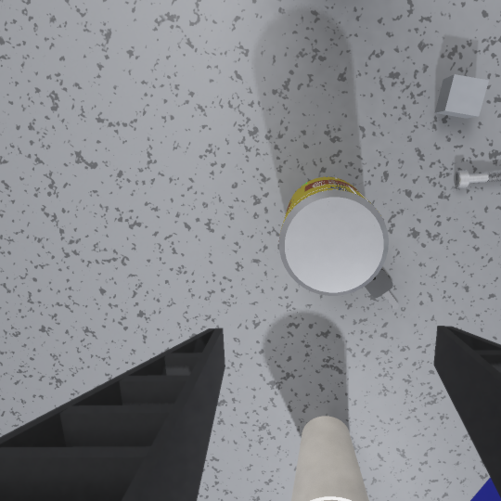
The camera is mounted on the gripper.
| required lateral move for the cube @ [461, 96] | Right. |
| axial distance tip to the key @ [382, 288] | 272 millimetres. |
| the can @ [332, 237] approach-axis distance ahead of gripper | 169 millimetres. |
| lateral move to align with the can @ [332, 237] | Right: 19 millimetres. |
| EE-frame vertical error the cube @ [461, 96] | Up: 82 millimetres. |
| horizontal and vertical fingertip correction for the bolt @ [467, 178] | Right: 142 millimetres, up: 17 millimetres. |
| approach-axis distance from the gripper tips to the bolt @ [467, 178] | 258 millimetres. |
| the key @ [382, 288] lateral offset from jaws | Right: 80 millimetres. |
